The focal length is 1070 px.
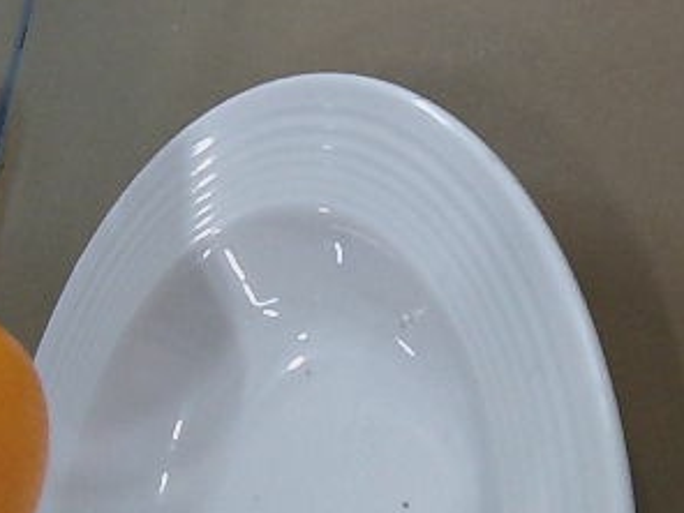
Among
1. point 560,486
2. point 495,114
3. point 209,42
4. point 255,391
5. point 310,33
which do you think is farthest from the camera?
point 209,42

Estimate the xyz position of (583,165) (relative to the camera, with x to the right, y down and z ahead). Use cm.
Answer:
(5.0, -1.9, 21.8)

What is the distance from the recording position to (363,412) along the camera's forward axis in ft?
0.80

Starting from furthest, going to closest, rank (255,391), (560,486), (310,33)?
(310,33) > (255,391) > (560,486)

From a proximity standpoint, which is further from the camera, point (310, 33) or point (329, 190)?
point (310, 33)

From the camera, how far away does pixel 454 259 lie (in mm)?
195

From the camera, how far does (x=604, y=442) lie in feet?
0.52

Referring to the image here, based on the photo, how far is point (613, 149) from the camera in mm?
212

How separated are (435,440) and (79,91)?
0.836 feet

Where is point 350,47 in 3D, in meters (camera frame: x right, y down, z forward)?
(0.002, -0.057, 0.291)

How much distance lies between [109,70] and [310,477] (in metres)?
0.21

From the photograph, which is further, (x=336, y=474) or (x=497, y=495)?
(x=336, y=474)

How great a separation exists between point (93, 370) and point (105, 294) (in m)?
0.02

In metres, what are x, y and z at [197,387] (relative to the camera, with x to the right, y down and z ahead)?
(-0.038, 0.034, 0.283)

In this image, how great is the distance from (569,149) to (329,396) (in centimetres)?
8.2

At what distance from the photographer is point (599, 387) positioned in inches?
6.31

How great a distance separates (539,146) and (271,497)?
0.354 feet

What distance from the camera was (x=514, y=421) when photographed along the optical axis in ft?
0.58

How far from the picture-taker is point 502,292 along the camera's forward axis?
0.597 feet

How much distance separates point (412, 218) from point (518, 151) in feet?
0.13

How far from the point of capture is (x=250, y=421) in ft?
0.90

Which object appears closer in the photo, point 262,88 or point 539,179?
point 539,179

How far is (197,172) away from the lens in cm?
26.9
